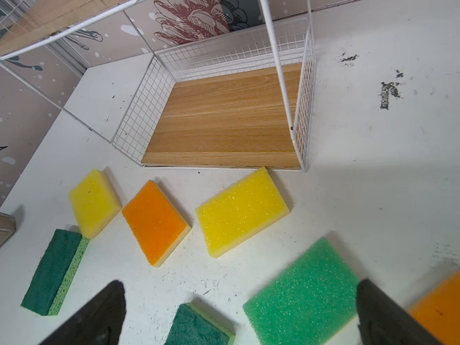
The correct sideways move for the gripper to line up with the orange sponge @ <160, 227> is to the left.
For the dark green sponge @ <199, 341> to line up with the gripper, a person would need to move it in this view to the right.
Looking at the image, the dark green sponge @ <199, 341> is positioned relative to the orange sponge @ <160, 227> in this vertical direction: down.
